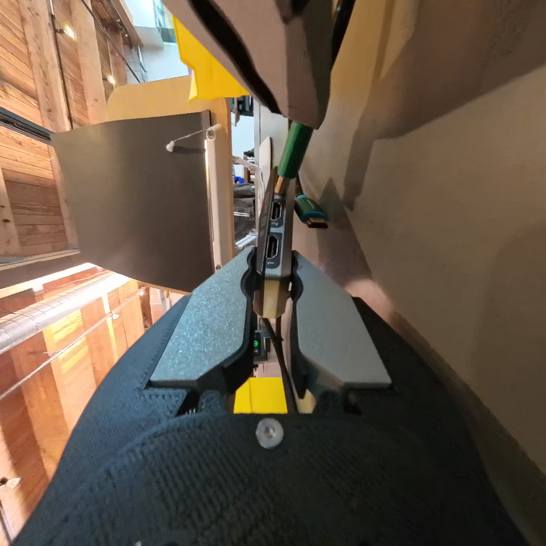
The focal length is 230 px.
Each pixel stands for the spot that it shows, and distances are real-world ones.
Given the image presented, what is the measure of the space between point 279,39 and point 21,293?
373.7cm

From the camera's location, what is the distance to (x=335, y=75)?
0.138 metres

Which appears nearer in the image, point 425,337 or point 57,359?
point 425,337

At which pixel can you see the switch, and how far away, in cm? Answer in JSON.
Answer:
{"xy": [270, 233], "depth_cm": 12.2}

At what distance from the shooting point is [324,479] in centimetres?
4.3

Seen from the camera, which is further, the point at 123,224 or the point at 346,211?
the point at 123,224

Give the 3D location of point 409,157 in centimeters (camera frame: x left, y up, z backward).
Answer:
(-5.0, 4.2, -8.3)

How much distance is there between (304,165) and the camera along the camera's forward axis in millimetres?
208

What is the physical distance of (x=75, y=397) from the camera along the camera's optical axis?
365.0 centimetres

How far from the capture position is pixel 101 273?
3.895 m

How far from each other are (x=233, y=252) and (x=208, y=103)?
0.686ft

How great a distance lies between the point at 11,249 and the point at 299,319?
3718 millimetres

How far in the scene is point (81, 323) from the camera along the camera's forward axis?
387.9 cm

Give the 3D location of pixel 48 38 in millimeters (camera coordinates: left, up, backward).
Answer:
(3029, 3160, -3091)

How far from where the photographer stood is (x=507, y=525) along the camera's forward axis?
0.135ft

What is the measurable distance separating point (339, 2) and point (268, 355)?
524mm

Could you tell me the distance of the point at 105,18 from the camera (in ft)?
15.498

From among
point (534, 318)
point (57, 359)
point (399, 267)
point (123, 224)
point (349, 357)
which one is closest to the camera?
point (534, 318)
